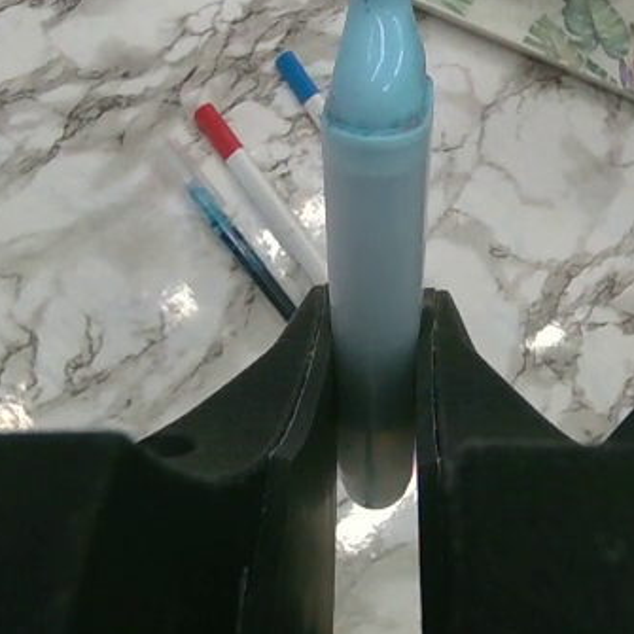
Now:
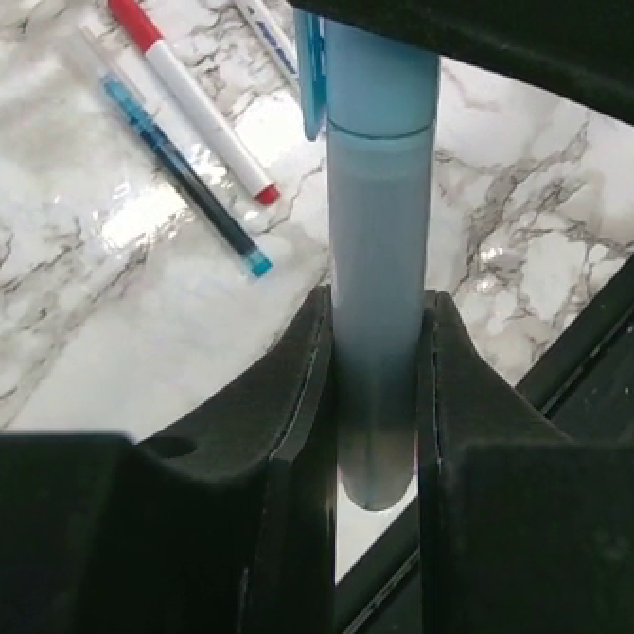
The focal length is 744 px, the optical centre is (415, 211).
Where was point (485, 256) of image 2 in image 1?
[540, 349]
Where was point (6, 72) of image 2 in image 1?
[104, 180]
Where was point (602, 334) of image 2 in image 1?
out of view
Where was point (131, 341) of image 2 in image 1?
hidden
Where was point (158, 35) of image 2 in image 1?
[238, 143]
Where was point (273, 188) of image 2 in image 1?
hidden
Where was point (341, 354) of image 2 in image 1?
on the gripper
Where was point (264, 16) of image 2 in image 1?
hidden
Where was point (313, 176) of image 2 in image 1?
hidden
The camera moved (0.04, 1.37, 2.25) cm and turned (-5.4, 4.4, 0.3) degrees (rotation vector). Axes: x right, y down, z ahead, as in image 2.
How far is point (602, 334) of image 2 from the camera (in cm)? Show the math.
Same point in image 1: out of view, so can't triangulate
Depth by eye ≈ 44.3 cm
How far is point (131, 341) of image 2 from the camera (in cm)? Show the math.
Same point in image 1: hidden, so can't triangulate
Depth by eye ≈ 32.0 cm
